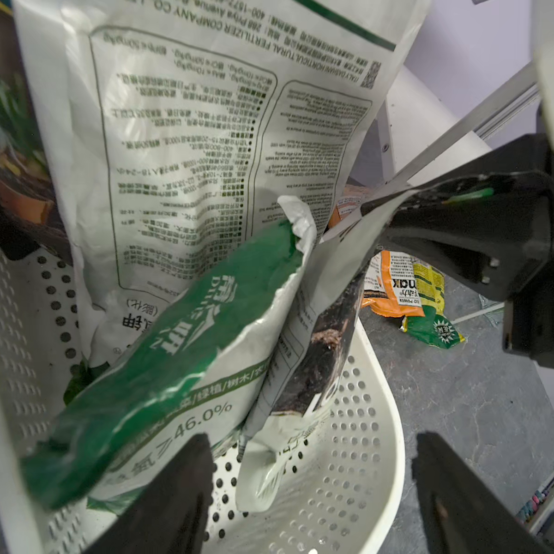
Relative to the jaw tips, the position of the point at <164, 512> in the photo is lower.
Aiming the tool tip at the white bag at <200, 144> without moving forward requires 2.0 inches to the left and 2.9 inches up.
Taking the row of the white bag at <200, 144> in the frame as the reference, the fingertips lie below it.
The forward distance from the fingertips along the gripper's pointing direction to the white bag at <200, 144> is 3.6 inches.
